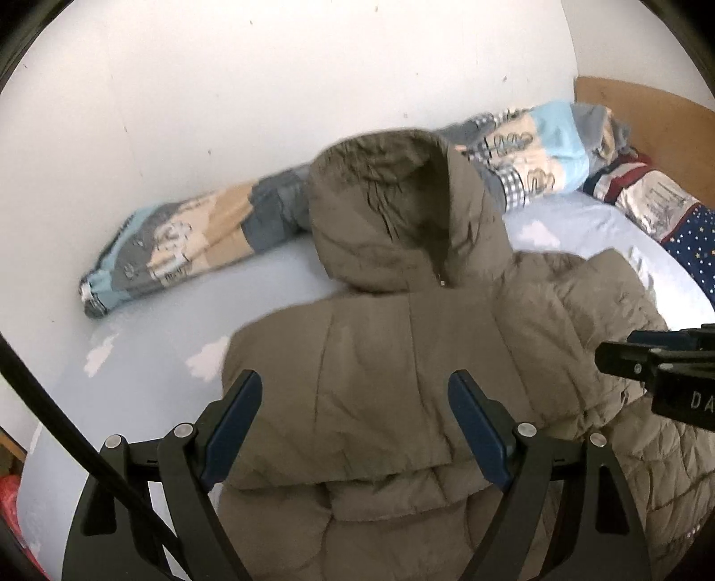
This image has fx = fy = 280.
1. Camera-to-pixel (422,305) range?
Approx. 24.1 cm
2. Is pixel (362,491) further away from the camera than pixel (468,164)? Reply YES or NO.
NO
3. the depth at pixel (533,116)?
Approx. 47.2 cm
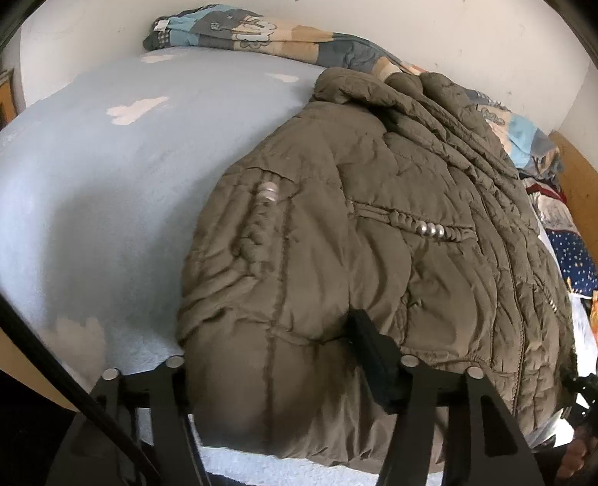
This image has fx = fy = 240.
4. Camera-to-pixel (274,308) range?
Approx. 9.5 cm
5. Is pixel (225,356) further away from the camera than pixel (112,213)? Reply YES or NO.
NO
6. the depth at pixel (471,158)?
Approx. 26.1 cm
